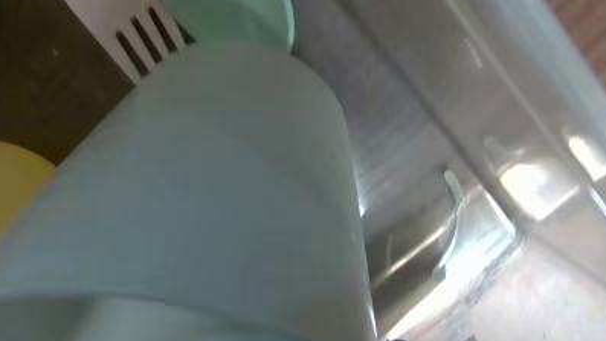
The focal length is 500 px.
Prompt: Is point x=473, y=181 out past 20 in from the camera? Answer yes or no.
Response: no

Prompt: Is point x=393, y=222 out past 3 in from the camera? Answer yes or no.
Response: yes

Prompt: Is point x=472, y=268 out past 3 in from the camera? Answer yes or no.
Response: yes

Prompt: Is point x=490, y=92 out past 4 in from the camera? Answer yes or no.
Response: yes

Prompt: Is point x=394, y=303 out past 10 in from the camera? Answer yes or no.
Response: no

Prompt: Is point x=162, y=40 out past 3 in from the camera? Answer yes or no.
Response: yes

